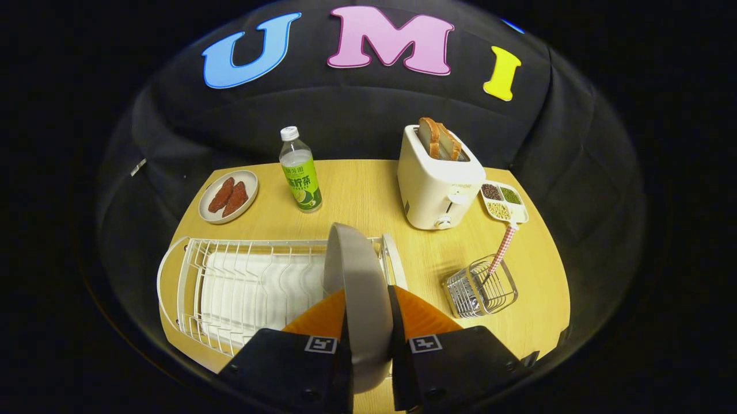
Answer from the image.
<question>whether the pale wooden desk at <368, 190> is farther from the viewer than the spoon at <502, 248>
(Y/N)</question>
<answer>Y.</answer>
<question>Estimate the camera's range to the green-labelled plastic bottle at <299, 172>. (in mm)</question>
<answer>302 mm.</answer>
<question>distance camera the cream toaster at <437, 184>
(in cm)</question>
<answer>27.1 cm.</answer>
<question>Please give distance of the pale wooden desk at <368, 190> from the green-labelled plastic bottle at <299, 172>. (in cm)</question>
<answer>18.9 cm.</answer>
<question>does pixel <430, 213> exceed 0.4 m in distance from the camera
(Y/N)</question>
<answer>N.</answer>
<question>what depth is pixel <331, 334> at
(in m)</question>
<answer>0.074 m.</answer>
